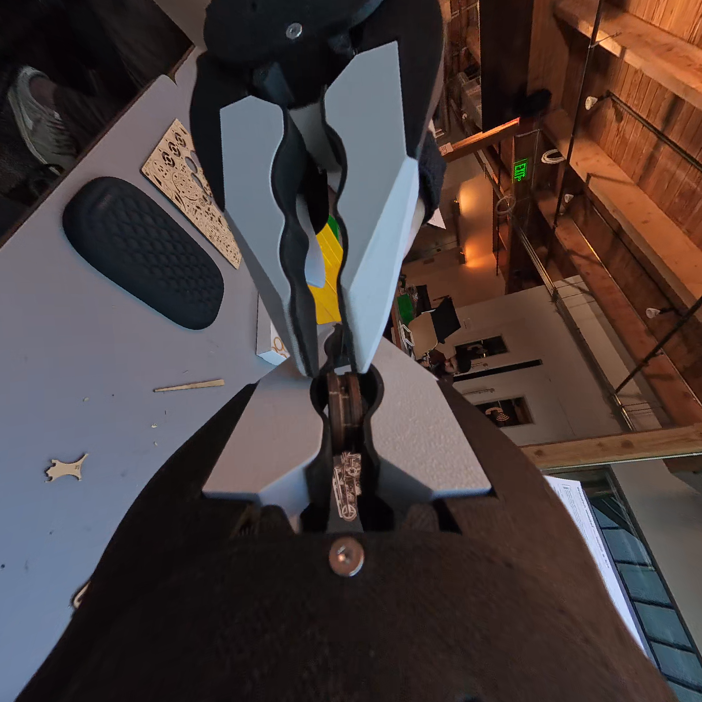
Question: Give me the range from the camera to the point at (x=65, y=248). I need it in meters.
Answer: 0.28

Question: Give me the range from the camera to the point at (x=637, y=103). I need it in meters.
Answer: 3.04

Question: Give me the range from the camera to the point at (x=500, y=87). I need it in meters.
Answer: 4.15

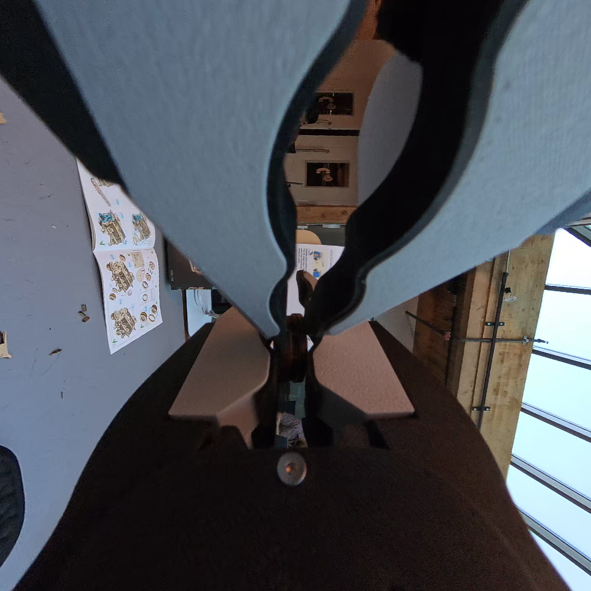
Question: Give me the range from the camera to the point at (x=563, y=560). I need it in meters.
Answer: 3.16

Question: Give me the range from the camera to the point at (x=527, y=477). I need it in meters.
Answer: 3.43

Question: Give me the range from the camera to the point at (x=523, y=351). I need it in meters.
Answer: 3.17

